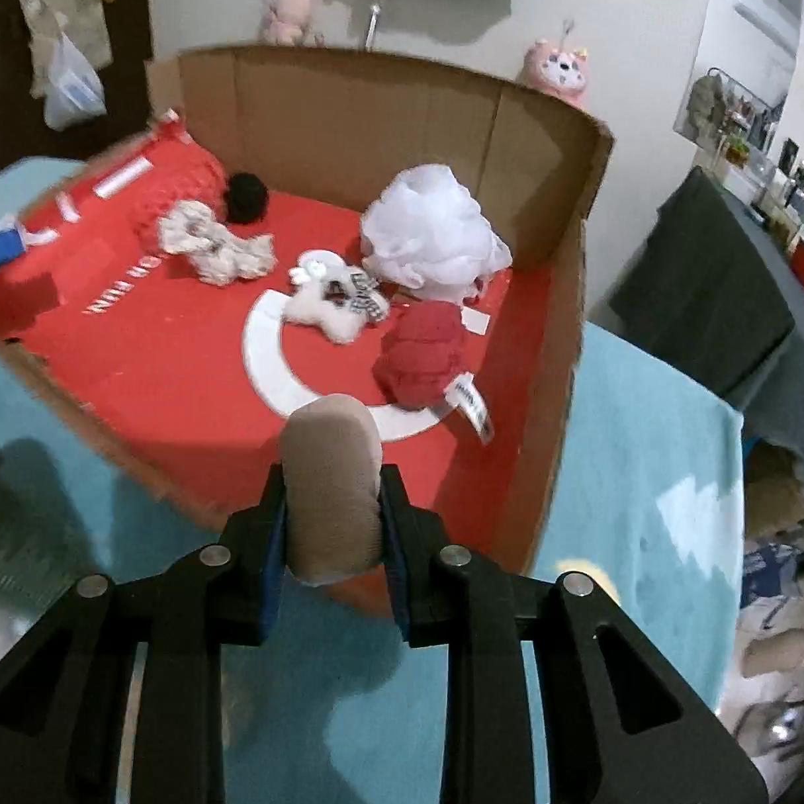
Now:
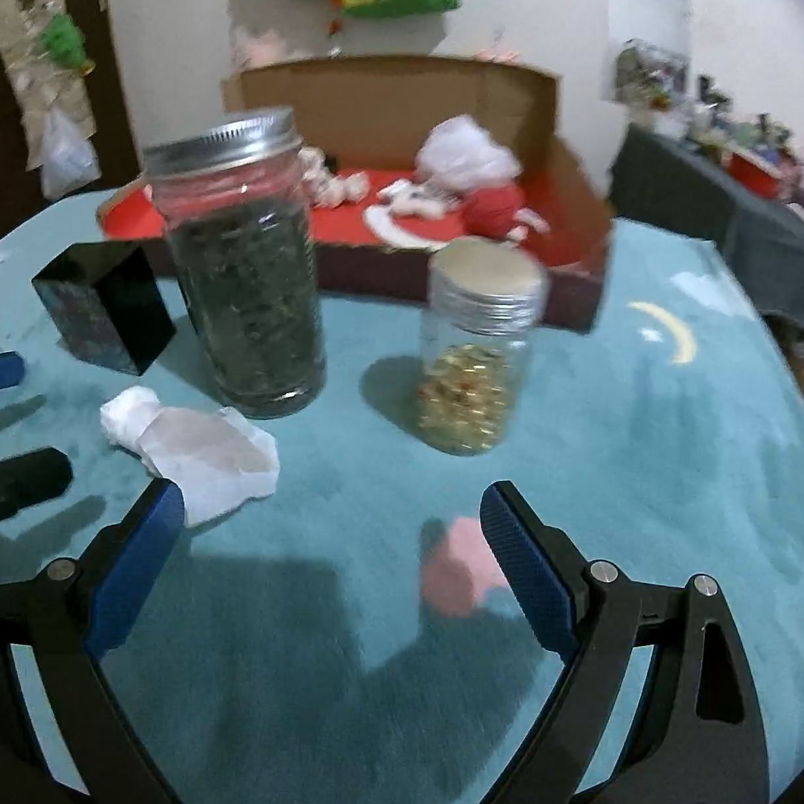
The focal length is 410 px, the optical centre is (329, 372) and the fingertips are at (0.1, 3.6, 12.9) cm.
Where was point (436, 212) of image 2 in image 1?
[347, 330]
